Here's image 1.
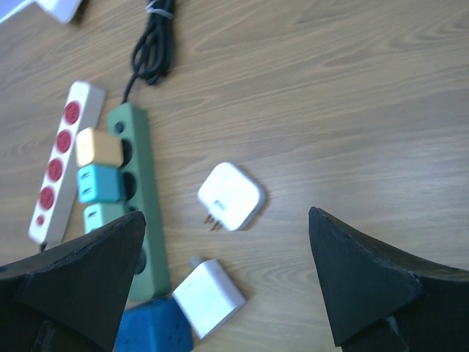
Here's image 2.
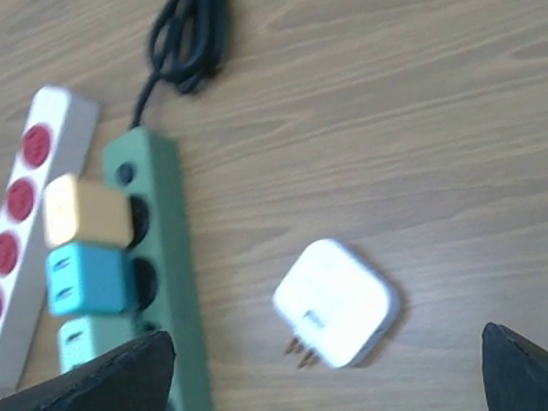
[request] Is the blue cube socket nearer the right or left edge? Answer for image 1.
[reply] left
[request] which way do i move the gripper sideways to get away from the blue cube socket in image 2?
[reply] right
